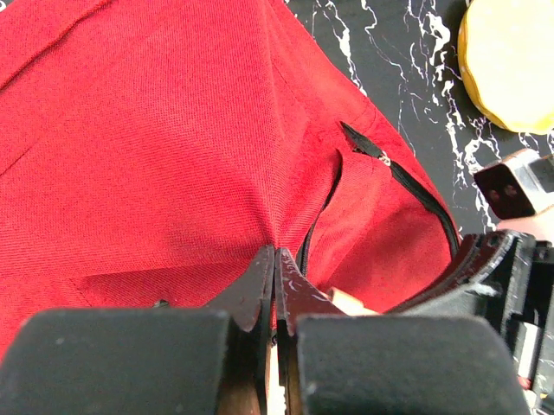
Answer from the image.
- Imagine arms parked at each side of the frame. Which arm, left or right, would need to stretch less to reach the dark zip located at 366,147?
- right
- If the dark zip located at 366,147 were pushed directly toward the centre of the photo, which way would it move in the image, right or left?
- left
- If a hook dragged the red fabric located at 171,137 horizontally until it lined up with the picture's centre, would it move right or left?
- right
